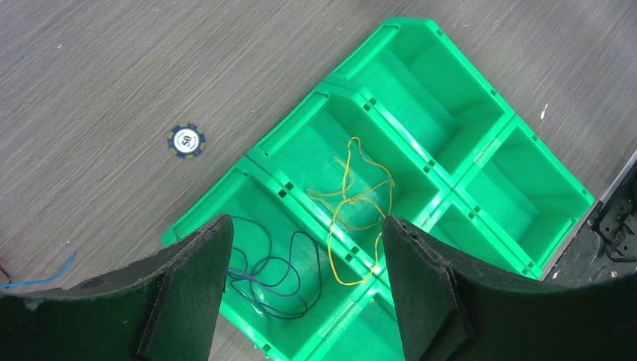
1. Based on this wrist cam shot, is the poker chip at 186,138 left of where the TCP is now?
Yes
2. Based on this wrist cam shot, is the green six-compartment tray at 487,191 left of where the TCP is now?
No
3. Forward distance along the gripper's axis, fingertips to the poker chip at 186,138?
19.1 cm
4. What's the remaining forward stroke to the green six-compartment tray at 487,191?
18.6 cm
